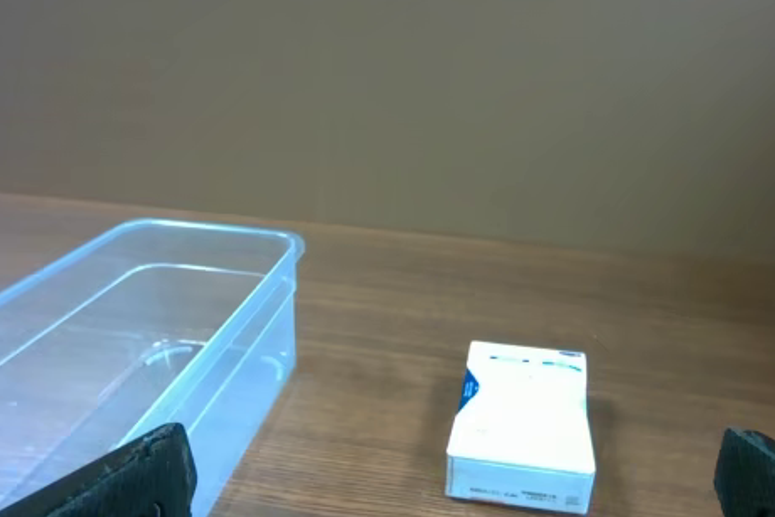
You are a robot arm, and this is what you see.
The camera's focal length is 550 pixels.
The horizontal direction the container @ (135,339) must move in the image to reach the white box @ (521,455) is right.
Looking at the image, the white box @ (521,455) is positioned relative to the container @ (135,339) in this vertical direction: down.
